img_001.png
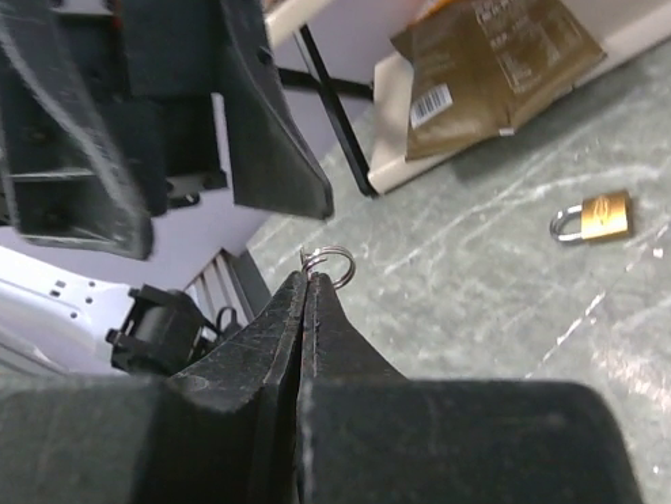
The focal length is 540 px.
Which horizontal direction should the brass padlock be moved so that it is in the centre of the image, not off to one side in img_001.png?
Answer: left
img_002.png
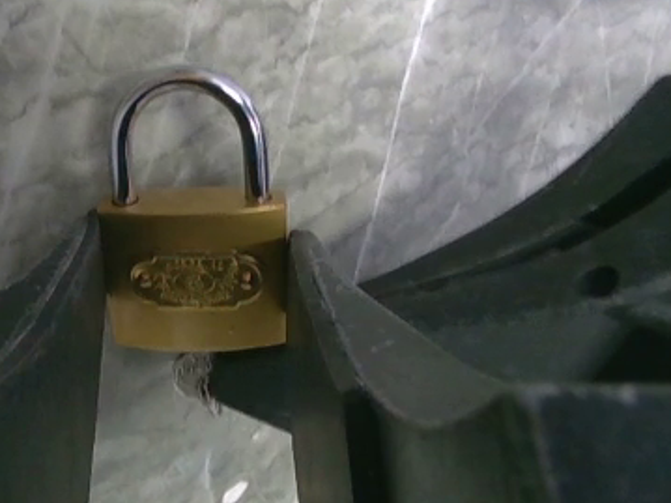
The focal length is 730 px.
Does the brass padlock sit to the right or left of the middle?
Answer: left
